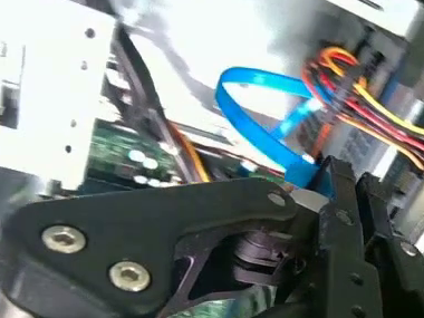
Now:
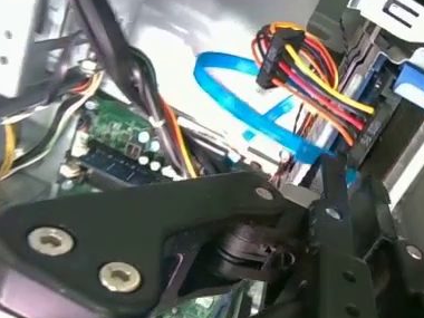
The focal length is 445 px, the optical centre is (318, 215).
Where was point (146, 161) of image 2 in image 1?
[144, 179]
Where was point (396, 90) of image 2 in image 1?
out of view
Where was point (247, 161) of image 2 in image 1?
[263, 168]
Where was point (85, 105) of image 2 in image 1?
hidden
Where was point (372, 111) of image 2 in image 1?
out of view
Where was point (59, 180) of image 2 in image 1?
hidden
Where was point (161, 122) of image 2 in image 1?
[177, 148]
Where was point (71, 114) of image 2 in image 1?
hidden
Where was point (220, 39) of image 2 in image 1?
[202, 39]
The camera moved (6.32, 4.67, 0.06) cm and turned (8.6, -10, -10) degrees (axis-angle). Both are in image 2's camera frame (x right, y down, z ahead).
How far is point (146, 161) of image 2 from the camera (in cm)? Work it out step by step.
In image 1: (144, 179)
Lens distortion: small
With the camera's turn undone = (144, 179) rotated by (-8.6, 10, 10) degrees = (232, 224)
Parallax in x = 232 − 146 = 86 px
Pixels from centre = 232 − 318 = -86 px
Depth = (focal length × move right − pixels from centre × move ahead) ÷ parallax = (445 × 6.32 − (-86) × 0.06) ÷ 86 = (2812.4 − (-5.16)) ÷ 86 = 2817.56 ÷ 86 = 32.8 cm
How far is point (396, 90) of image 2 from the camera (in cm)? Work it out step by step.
In image 1: out of view, so can't triangulate
Depth ≈ 16.8 cm
